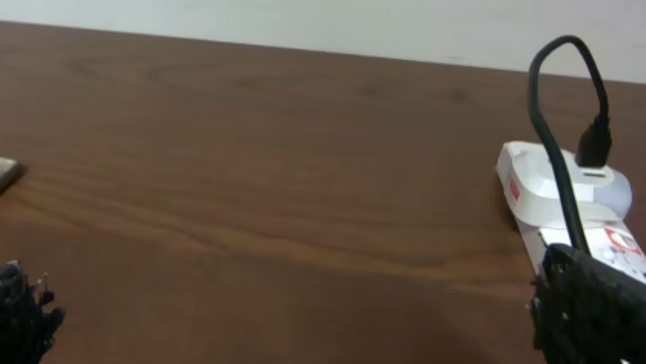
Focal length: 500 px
**How far ahead, along the approach direction, is the black plug at pixel (x=595, y=138) from the gripper fingers, in cm?**
22.2

**Sideways, where's the black plug at pixel (x=595, y=138) compared to the fingertips, in cm?**
right: 21.2

